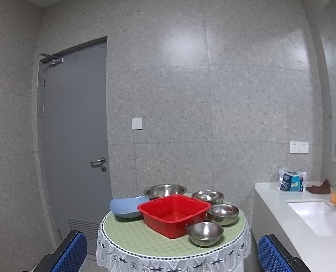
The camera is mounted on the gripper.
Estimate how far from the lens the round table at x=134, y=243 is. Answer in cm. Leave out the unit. 59
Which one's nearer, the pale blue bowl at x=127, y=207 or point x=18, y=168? pale blue bowl at x=127, y=207
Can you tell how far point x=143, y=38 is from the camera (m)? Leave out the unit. 1.59
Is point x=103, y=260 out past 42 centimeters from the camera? yes
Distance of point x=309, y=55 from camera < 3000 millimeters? yes
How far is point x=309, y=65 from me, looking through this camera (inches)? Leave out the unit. 52
